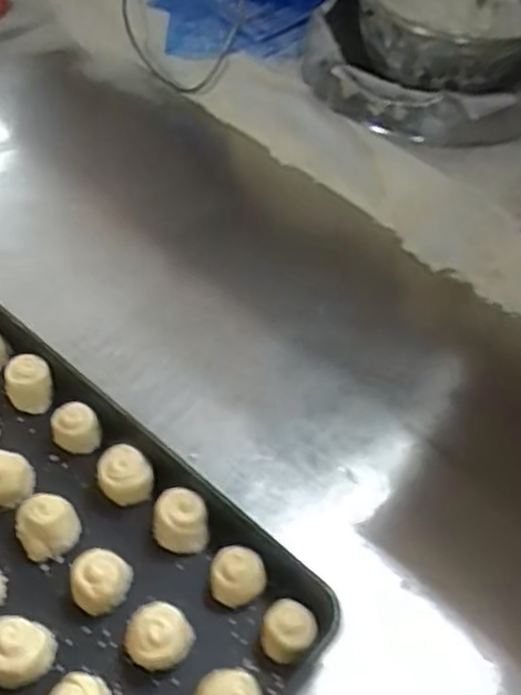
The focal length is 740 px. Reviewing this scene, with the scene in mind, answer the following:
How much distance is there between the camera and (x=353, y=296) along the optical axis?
2.335 feet

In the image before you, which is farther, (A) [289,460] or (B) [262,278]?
(B) [262,278]

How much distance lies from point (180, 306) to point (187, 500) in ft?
0.76

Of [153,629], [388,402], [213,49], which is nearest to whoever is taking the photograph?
[153,629]

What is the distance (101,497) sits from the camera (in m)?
0.57

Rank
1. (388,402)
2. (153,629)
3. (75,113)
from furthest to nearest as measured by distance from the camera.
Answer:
(75,113), (388,402), (153,629)

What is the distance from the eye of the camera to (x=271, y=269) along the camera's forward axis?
75.3 centimetres

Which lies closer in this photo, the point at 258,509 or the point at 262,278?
the point at 258,509

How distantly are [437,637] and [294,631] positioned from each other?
322 mm

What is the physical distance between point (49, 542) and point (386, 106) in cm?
48.4

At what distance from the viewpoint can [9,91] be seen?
0.92 meters

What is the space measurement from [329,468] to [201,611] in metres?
0.16

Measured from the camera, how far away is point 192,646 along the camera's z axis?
50.9cm

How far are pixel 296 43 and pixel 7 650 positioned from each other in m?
0.67

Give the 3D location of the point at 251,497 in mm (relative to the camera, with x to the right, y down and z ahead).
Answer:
(-8, 121, 590)

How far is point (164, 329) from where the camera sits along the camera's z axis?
689 millimetres

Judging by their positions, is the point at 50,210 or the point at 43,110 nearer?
the point at 50,210

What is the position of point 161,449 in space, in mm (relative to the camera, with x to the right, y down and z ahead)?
(-78, 80, 570)

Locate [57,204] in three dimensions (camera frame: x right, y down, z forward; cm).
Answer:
(-20.8, -14.6, 75.8)

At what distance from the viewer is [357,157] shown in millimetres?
770

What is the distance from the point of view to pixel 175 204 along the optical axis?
2.630 ft

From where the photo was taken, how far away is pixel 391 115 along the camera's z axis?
0.71 meters

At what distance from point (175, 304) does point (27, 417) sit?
0.593 feet
